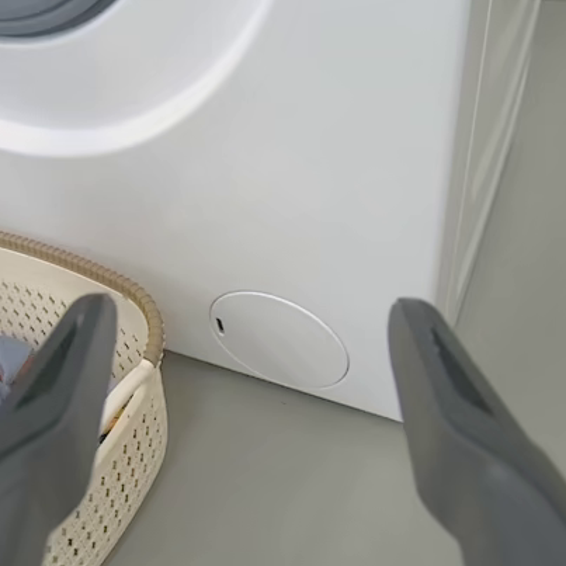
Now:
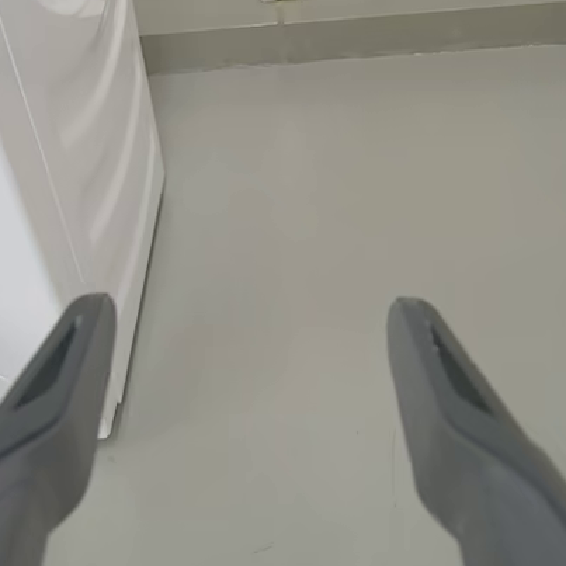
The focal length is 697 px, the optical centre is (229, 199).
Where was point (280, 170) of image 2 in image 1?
out of view
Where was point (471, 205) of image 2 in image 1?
out of view
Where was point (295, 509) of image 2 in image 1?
out of view
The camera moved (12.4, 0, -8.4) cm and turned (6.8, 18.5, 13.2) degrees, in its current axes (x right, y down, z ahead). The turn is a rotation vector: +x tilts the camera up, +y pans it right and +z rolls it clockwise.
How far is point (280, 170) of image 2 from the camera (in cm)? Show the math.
Match in image 1: out of view, so can't triangulate
Depth ≈ 89.2 cm
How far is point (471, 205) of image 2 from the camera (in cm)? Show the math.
Match in image 1: out of view, so can't triangulate
Depth ≈ 79.1 cm
